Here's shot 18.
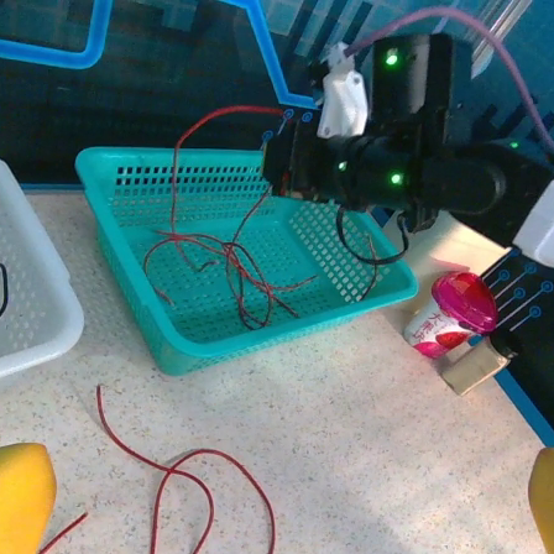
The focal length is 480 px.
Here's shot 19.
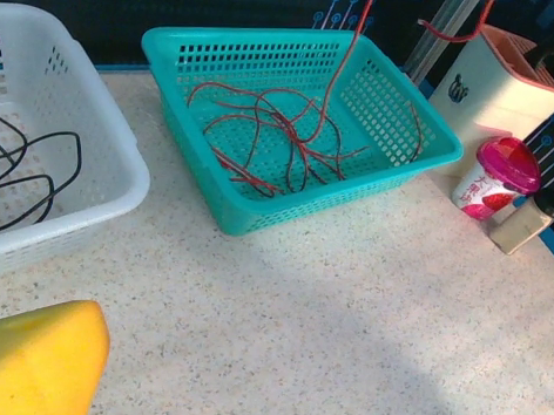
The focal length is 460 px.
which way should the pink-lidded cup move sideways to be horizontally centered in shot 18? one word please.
left
